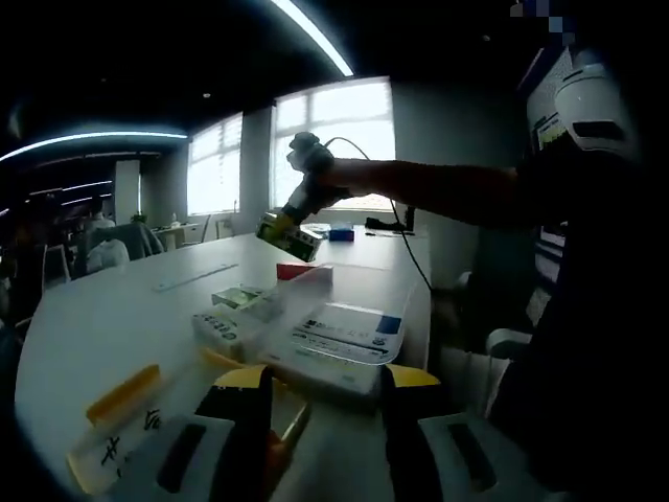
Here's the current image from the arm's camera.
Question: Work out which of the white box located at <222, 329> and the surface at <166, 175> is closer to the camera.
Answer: The white box located at <222, 329>

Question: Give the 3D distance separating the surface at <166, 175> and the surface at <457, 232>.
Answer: Approx. 19.4 feet

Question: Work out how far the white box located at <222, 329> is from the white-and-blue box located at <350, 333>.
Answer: Approx. 0.5 feet

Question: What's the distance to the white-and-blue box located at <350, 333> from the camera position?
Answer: Approx. 0.8 feet

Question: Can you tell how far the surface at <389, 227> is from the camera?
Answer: Approx. 5.6 feet

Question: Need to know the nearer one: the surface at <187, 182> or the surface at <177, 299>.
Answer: The surface at <177, 299>

